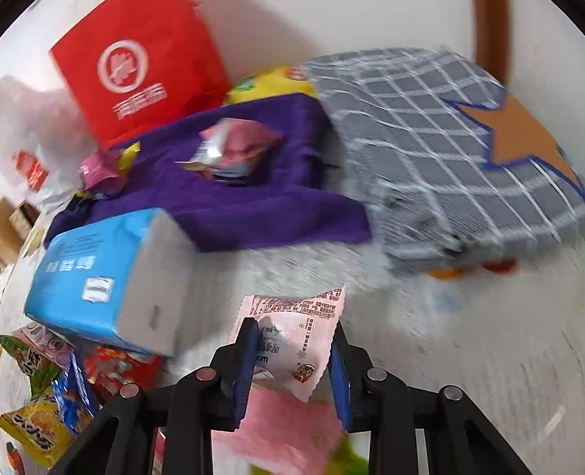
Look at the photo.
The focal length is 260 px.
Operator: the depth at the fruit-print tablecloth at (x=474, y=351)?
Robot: 10.7 cm
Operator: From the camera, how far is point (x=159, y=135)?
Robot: 32.0 cm
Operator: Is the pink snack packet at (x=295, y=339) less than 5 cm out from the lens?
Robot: no
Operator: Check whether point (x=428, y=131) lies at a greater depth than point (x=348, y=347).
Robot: yes
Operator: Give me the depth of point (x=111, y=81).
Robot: 24.9 cm
